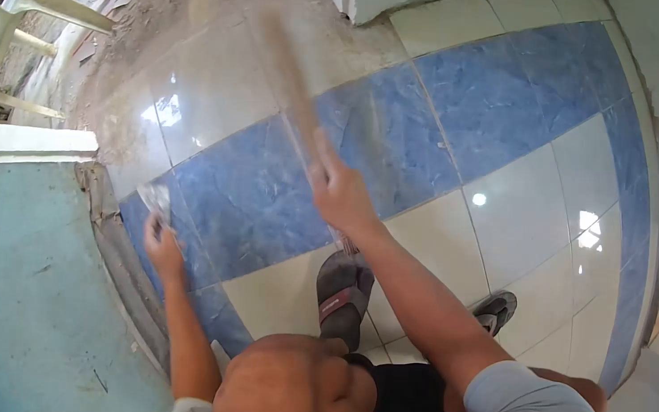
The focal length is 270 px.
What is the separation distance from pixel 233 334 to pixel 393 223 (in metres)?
0.485

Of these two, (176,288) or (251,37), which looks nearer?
(176,288)

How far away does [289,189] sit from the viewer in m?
0.571

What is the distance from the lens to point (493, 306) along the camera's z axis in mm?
544

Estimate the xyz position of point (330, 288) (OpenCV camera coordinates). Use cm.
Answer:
(0.2, 17.6, 56.3)

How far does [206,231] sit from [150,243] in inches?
6.57

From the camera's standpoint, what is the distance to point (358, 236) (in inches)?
14.77

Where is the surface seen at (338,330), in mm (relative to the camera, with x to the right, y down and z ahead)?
(17, 257, 521)

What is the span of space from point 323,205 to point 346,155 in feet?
0.661

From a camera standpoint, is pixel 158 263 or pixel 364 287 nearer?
pixel 158 263

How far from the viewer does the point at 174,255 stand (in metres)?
0.433

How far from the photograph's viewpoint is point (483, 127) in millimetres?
524

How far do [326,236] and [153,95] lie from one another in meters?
0.564

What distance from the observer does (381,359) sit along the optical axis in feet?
2.017

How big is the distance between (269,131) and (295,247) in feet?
0.850

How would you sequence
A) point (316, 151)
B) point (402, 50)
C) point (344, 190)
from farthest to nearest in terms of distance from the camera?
1. point (402, 50)
2. point (316, 151)
3. point (344, 190)

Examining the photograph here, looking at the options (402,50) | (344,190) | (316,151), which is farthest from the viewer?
(402,50)

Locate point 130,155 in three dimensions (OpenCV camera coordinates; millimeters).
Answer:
(-528, -119, 575)

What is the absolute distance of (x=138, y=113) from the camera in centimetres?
55.9

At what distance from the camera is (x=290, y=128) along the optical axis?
55.7 centimetres

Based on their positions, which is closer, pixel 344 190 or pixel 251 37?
pixel 344 190

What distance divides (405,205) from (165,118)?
605 mm

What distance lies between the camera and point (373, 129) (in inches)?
21.51
